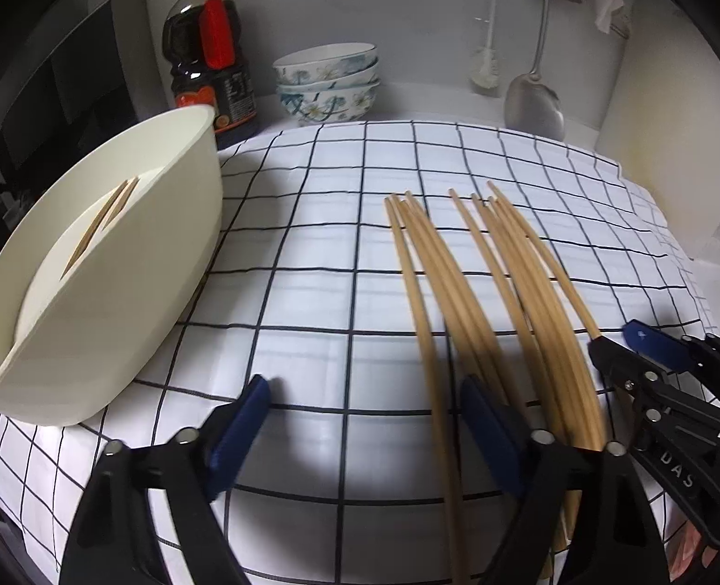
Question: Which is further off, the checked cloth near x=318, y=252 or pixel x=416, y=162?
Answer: pixel x=416, y=162

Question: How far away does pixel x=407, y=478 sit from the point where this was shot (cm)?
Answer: 9.4

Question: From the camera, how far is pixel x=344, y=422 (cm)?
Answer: 10.9

